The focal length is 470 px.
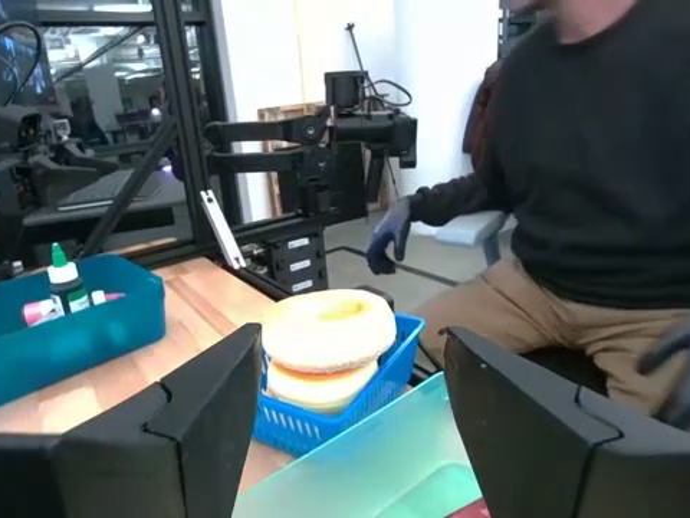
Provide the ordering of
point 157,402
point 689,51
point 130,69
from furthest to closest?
1. point 130,69
2. point 689,51
3. point 157,402

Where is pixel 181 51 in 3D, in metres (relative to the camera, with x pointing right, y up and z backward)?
(-0.253, 0.321, -0.701)

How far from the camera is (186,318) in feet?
1.89

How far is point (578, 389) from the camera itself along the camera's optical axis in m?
0.08

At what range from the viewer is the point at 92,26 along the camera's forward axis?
3137mm

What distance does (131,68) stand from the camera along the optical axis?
329.7cm

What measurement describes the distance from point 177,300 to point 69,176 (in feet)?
0.69

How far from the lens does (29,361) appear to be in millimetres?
421

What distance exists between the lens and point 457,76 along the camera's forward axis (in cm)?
338.1

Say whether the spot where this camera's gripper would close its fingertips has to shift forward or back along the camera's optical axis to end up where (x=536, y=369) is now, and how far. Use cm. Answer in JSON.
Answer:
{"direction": "back", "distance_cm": 2.6}

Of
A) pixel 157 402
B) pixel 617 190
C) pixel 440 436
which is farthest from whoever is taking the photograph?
pixel 617 190

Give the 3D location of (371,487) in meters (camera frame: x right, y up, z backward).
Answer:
(0.017, -0.148, -0.301)

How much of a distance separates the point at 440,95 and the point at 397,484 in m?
3.50

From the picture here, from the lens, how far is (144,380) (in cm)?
44.6

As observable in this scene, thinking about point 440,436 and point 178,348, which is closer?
point 440,436

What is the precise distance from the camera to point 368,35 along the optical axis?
3694 millimetres

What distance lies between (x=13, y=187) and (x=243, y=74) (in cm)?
309.3

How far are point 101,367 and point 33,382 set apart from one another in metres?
0.06

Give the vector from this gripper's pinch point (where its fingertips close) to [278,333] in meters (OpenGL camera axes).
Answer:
(-0.050, -0.033, -0.224)

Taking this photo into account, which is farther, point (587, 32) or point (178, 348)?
point (587, 32)

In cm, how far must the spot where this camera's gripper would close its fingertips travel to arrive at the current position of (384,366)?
25.5

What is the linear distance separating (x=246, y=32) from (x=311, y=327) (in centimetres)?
340.9

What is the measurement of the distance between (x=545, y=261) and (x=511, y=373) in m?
0.78

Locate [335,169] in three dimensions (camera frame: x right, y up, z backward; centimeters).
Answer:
(-2.1, 17.8, -93.1)

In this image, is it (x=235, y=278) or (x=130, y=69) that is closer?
(x=235, y=278)

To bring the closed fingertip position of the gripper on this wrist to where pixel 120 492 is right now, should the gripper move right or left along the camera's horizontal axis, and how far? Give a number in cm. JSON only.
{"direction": "left", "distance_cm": 2.2}

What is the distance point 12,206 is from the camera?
49.8cm
